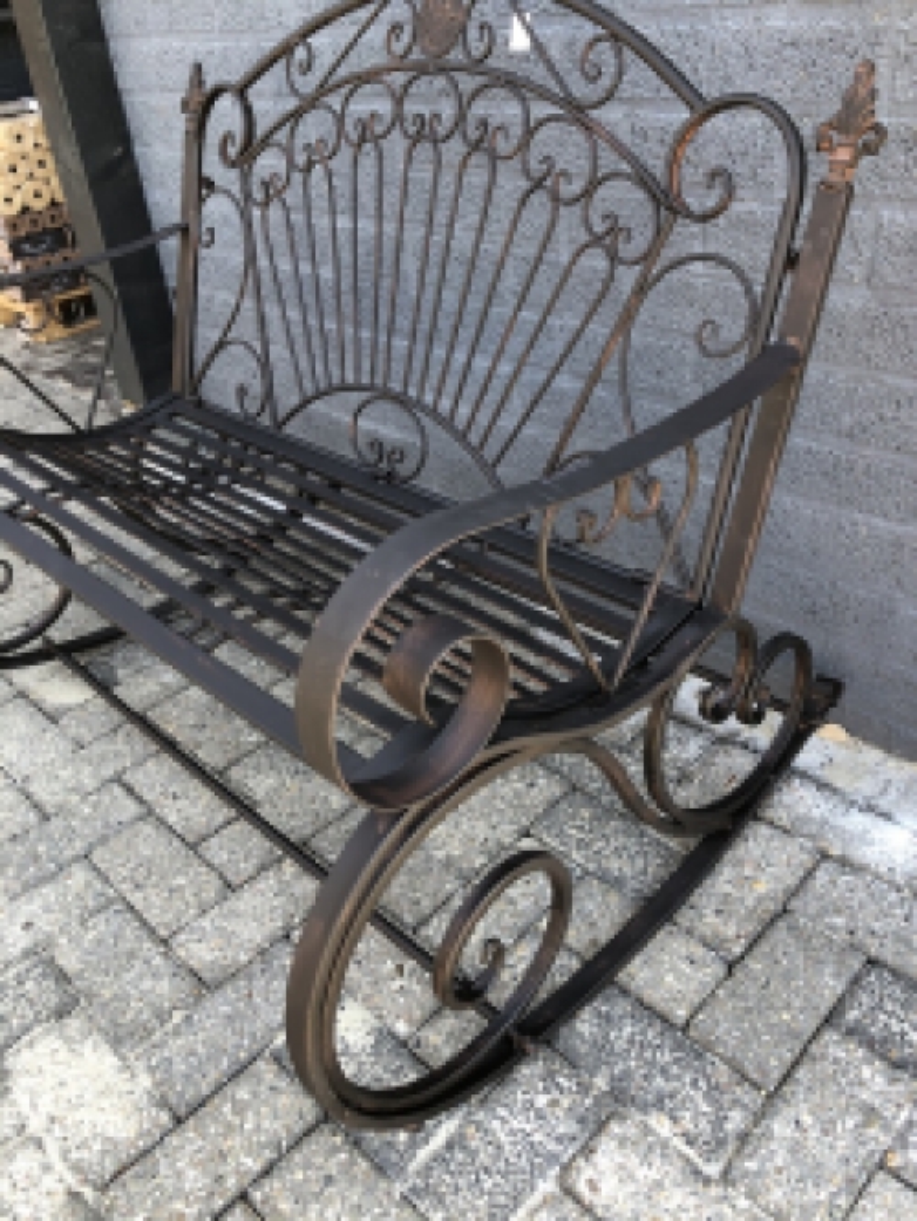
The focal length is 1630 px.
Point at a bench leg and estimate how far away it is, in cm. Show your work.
Pixel: (523, 1005)
Edges: (298, 1071), (831, 686)
Span in pixels = √((831 − 298)² + (1071 − 686)²) = 658 px
True span ≈ 60.4 cm
Distance = focal length × true span ÷ span in pixels = 1630 × 60.4 ÷ 658 = 149.6 cm
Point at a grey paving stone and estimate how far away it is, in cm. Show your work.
Pixel: (662, 1077)
Edges: (580, 1014), (740, 1137)
Span in pixels = √((740 − 580)² + (1137 − 1014)²) = 202 px
True span ≈ 19.6 cm
Distance = focal length × true span ÷ span in pixels = 1630 × 19.6 ÷ 202 = 158.2 cm
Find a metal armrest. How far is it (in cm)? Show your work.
Pixel: (439, 633)
Edges: (307, 758), (787, 343)
Span in pixels = √((787 − 307)² + (758 − 343)²) = 635 px
True span ≈ 49.7 cm
Distance = focal length × true span ÷ span in pixels = 1630 × 49.7 ÷ 635 = 127.6 cm
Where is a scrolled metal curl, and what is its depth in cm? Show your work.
Pixel: (345, 935)
Edges: (342, 1119), (510, 756)
Span in pixels = √((510 − 342)² + (1119 − 756)²) = 400 px
True span ≈ 33.6 cm
Distance = focal length × true span ÷ span in pixels = 1630 × 33.6 ÷ 400 = 136.9 cm
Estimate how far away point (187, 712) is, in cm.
212.9
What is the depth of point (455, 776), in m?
1.314
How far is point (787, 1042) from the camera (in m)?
1.607
